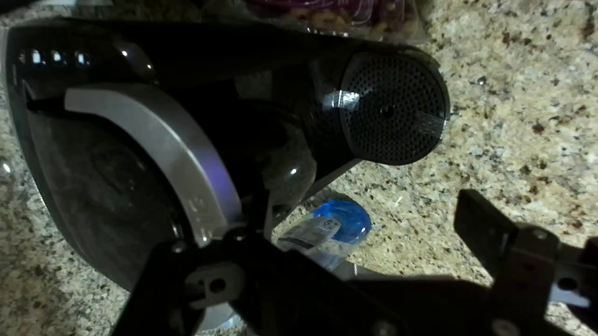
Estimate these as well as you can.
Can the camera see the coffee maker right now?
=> yes
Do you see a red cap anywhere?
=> no
